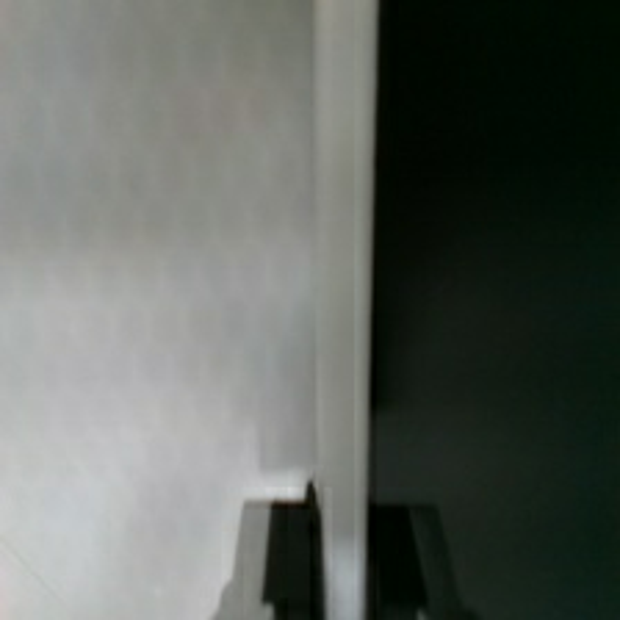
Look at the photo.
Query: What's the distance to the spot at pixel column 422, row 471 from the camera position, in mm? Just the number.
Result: 125
